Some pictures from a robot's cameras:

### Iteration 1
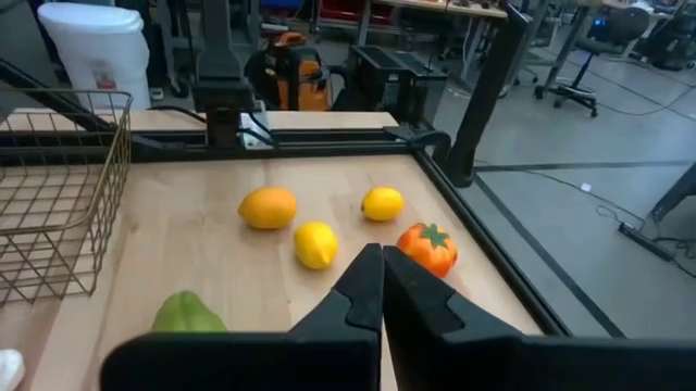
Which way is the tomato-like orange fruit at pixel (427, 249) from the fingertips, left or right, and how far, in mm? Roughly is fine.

right 84

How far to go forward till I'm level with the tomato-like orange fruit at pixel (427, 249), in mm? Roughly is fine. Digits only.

293


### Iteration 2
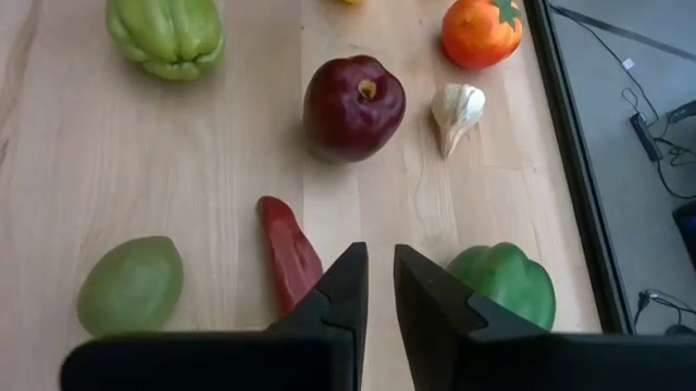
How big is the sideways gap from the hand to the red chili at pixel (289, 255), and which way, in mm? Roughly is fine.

left 51

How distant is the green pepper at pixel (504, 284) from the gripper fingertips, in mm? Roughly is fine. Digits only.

164

